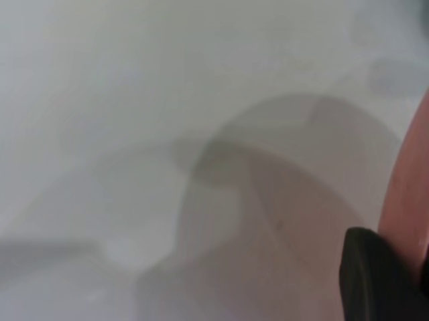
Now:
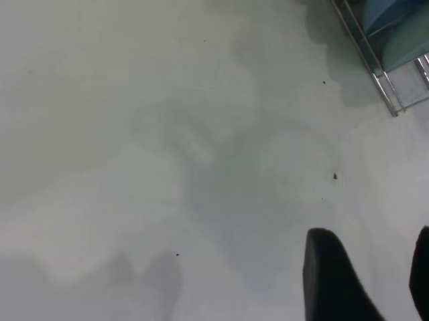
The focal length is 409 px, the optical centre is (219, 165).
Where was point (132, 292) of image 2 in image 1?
[235, 252]
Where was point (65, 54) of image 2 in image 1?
[194, 15]
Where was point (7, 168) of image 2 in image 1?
[136, 110]
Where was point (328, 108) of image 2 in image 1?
out of view
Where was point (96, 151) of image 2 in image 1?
[213, 110]
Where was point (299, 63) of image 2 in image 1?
[409, 59]
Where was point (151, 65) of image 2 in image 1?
[269, 37]
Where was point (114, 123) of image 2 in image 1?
[231, 86]
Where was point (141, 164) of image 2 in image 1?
[253, 130]
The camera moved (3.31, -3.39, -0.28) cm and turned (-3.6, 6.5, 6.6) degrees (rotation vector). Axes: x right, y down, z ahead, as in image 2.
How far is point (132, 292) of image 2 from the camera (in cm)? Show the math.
In image 1: (235, 252)
Lens distortion: small
Corrected for the turn = (235, 252) rotated by (3.6, -6.5, -6.6) degrees = (197, 226)
Parallax in y = 226 - 292 = -66 px
Pixels from centre = 226 - 165 = 61 px
Depth = (focal length · move down - pixels from centre · move ahead) / parallax = (409 · (-3.39) - 61 · (-0.28)) / (-66) = (-1386.51 - (-17.08)) / (-66) = -1369.43 / (-66) = 20.7 cm
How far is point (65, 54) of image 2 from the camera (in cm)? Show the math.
In image 1: (194, 15)
Lens distortion: small
Corrected for the turn = (194, 15) rotated by (3.6, -6.5, -6.6) degrees = (126, -11)
Parallax in y = -11 - 54 = -65 px
Pixels from centre = -11 - 165 = -176 px
Depth = (focal length · move down - pixels from centre · move ahead) / parallax = (409 · (-3.39) - (-176) · (-0.28)) / (-65) = (-1386.51 - 49.28) / (-65) = -1435.79 / (-65) = 22.1 cm
